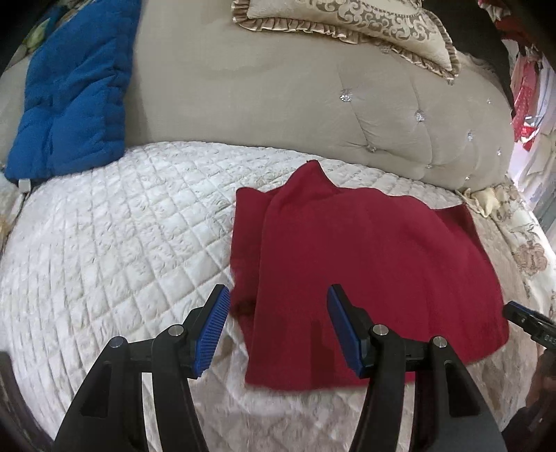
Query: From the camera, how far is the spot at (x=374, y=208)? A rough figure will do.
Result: I'd say 21 cm.
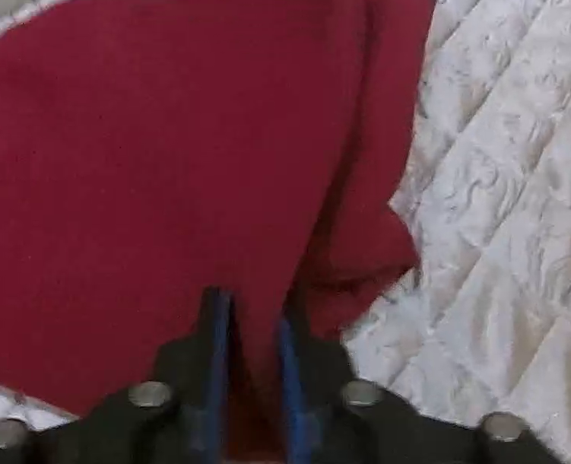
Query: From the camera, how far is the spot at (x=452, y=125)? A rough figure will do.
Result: I'd say 18 cm.
